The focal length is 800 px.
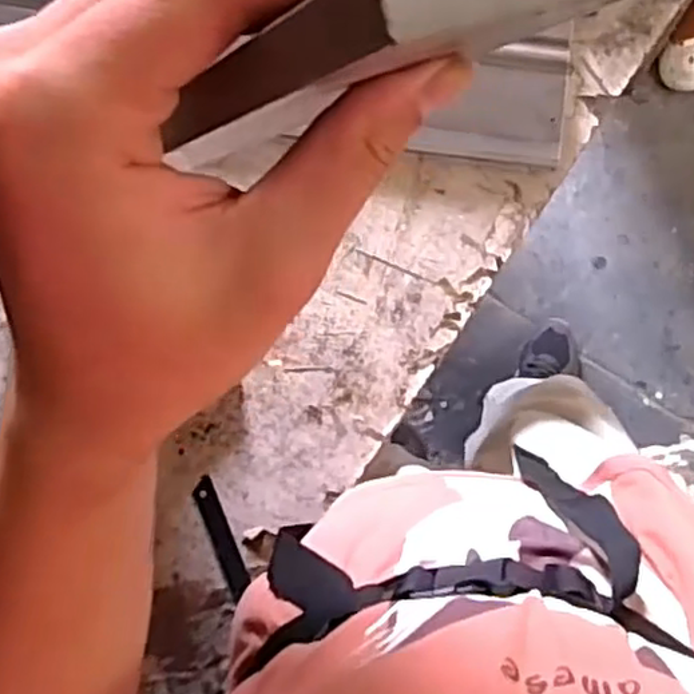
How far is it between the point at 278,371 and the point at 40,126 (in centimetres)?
51.3

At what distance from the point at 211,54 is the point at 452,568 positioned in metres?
0.38

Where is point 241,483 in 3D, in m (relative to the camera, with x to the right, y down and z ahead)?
(-0.079, 0.102, 0.656)

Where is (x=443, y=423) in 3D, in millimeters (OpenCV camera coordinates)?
(183, 136, 1497)

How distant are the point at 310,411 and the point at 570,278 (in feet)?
3.22

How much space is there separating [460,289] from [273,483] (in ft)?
0.69

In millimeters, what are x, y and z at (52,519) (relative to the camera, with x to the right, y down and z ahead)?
(-75, 43, 227)

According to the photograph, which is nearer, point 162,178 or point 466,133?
point 162,178

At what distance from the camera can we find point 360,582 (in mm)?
498

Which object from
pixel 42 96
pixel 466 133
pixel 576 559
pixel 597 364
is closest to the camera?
pixel 42 96

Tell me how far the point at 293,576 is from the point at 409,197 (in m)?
0.30

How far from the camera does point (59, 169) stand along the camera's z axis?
0.14m

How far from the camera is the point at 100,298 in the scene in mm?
165

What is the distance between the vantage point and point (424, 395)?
4.975 ft

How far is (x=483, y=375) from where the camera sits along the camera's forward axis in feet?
4.83

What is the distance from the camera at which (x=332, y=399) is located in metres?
0.65

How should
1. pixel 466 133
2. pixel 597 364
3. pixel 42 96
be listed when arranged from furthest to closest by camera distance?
pixel 597 364 > pixel 466 133 > pixel 42 96

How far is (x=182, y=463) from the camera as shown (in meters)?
0.66

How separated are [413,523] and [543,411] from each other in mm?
286

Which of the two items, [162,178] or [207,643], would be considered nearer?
[162,178]

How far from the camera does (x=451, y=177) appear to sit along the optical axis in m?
0.65

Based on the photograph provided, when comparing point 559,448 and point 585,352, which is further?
point 585,352

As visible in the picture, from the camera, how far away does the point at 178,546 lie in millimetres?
659
